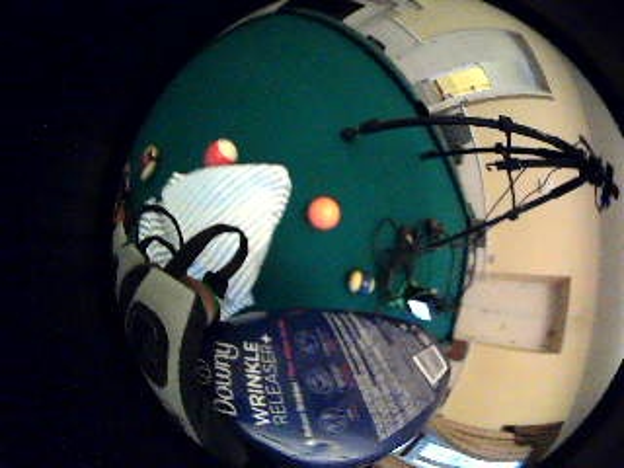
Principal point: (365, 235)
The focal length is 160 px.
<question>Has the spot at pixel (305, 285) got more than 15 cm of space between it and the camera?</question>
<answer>yes</answer>
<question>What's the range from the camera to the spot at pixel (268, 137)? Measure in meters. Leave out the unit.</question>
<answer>0.229</answer>
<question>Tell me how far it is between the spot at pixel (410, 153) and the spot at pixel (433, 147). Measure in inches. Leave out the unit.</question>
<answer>12.5</answer>
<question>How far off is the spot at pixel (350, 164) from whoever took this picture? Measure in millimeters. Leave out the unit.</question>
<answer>361</answer>
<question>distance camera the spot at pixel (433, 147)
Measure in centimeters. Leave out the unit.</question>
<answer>75.7</answer>
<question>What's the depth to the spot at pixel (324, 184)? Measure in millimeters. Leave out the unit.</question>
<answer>314</answer>
